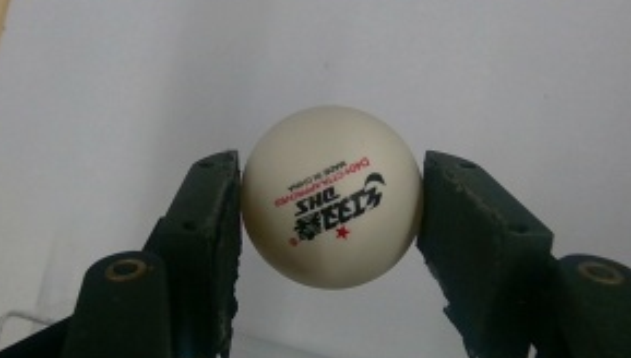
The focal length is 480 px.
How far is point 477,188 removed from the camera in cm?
7.7

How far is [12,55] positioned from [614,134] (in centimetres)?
39.6

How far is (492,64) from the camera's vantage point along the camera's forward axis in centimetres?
27.7

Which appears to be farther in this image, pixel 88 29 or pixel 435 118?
pixel 88 29

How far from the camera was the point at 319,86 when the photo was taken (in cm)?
29.3

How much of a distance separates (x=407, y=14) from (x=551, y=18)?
0.081 m

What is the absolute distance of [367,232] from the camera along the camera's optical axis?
0.081 metres

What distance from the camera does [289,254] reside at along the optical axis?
8.2 cm

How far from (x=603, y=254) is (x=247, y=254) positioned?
198 mm

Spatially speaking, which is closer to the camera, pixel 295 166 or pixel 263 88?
pixel 295 166

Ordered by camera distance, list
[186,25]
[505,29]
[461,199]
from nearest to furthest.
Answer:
[461,199]
[505,29]
[186,25]

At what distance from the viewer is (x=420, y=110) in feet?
0.925

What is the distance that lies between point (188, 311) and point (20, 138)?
32.2cm

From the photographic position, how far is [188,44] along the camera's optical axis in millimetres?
309

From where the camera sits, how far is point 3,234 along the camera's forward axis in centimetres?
32.3

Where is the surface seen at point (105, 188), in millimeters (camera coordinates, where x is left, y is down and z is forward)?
(141, 7, 312)

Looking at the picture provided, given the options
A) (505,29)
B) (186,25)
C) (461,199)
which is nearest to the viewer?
(461,199)

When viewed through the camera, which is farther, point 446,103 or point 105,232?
point 105,232

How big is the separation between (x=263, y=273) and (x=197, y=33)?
0.533 feet

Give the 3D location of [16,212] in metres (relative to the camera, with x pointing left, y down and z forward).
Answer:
(0.211, 0.024, 0.322)

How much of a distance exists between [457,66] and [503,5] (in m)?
0.044

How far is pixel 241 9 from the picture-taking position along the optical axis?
0.999 ft

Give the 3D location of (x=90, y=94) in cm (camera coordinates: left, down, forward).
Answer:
(15.6, -5.8, 31.9)
